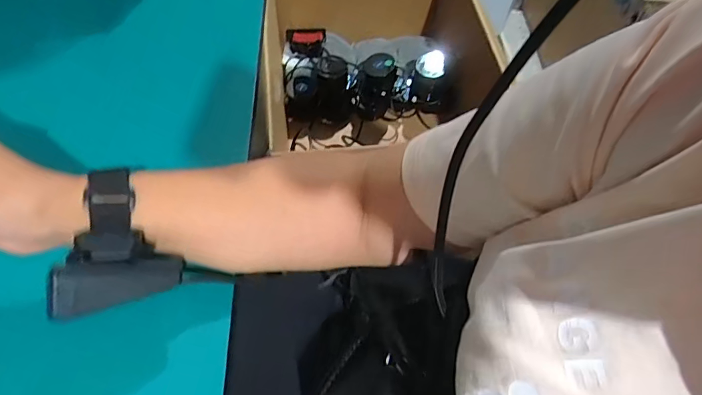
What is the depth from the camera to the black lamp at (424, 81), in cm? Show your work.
Edge pixels: (430, 51), (429, 112)
Actual size across the view ~ 13.7 cm
Apparent size = sqrt((430 - 429)**2 + (112 - 51)**2) = 61 px
Focal length ~ 460 px
Distance from the camera = focal length * actual size / apparent size = 460 * 13.7 / 61 = 103.3 cm
